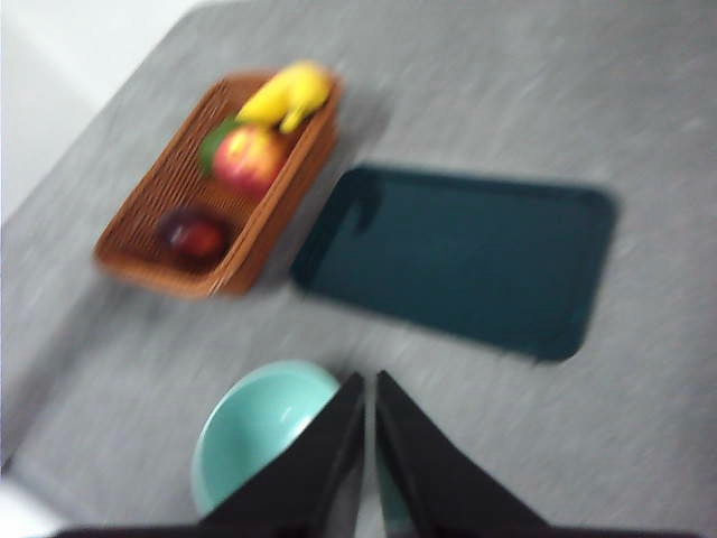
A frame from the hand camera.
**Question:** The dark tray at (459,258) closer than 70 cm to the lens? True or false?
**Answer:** True.

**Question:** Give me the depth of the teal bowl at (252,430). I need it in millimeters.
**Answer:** Approx. 392 mm.

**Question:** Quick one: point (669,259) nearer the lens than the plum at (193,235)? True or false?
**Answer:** True.

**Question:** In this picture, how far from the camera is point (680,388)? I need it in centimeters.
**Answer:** Approx. 32.7 cm.

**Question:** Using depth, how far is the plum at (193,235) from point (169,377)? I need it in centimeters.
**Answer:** Approx. 13.8 cm.

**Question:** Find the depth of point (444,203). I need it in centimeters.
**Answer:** Approx. 47.0 cm.

